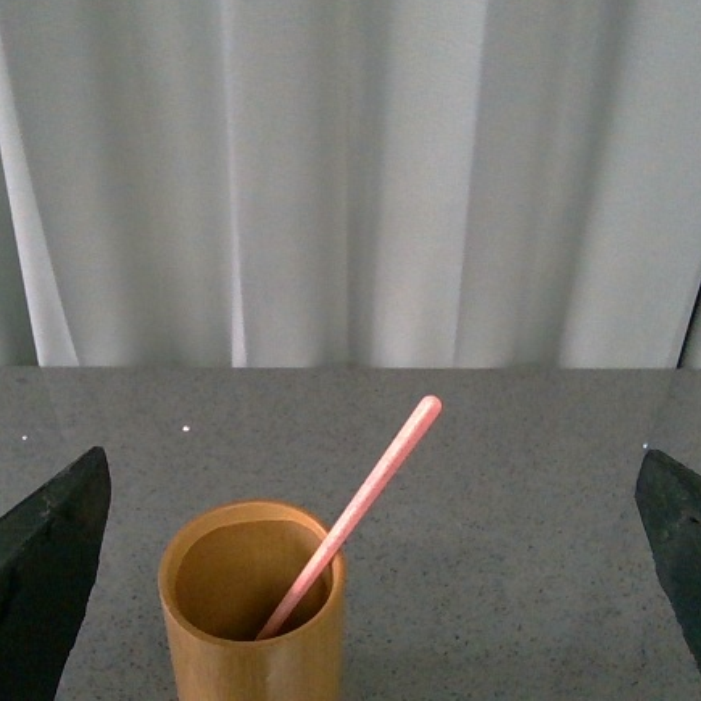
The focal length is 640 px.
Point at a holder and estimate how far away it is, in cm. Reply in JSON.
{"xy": [252, 611], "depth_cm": 33.2}
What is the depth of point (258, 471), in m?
0.534
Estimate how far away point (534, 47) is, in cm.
50.4
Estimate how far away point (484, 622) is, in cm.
40.8
